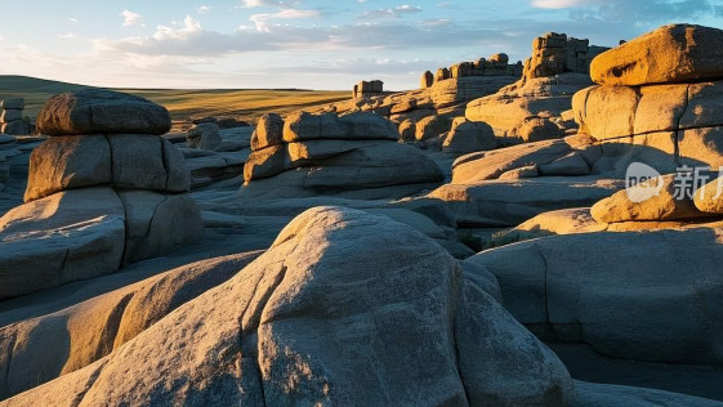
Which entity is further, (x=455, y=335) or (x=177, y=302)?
(x=177, y=302)

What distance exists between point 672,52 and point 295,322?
17.7 metres

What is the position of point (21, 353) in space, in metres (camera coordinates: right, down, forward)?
(-3.91, 1.72, 7.43)

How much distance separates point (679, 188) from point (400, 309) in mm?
8134

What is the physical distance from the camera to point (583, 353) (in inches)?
338

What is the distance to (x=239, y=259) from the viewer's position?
314 inches

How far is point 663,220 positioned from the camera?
1074cm

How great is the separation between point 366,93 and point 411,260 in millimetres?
55328

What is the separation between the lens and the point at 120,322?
7.31 meters

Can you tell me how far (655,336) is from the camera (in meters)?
8.30

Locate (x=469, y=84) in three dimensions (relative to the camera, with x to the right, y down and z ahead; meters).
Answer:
(8.56, -9.41, 48.14)

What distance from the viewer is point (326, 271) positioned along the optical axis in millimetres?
4498

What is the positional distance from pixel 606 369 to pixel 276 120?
20.3 meters

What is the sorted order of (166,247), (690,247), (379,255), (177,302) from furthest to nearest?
(166,247), (690,247), (177,302), (379,255)

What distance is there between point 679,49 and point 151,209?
1536cm

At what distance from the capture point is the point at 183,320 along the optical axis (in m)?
4.72

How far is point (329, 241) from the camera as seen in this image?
4.86 metres

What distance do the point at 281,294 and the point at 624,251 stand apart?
264 inches

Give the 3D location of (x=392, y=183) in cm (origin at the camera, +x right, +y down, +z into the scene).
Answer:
(128, -82, 2519)

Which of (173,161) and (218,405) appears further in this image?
(173,161)

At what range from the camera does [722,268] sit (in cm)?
865

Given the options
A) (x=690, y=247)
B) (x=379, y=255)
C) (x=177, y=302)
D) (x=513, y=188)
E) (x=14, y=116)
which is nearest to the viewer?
(x=379, y=255)

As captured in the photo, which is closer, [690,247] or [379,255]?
[379,255]
